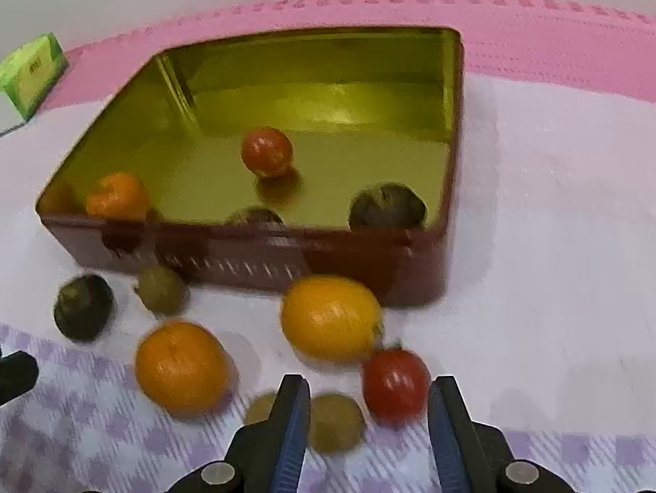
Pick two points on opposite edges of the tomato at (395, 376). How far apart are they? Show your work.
True size: about 3.2 cm
Edge pixels: (395, 346), (395, 428)
Size in pixels = 428 - 346 = 82 px
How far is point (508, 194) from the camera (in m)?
0.229
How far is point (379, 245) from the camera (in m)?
0.165
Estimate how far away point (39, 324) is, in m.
0.223
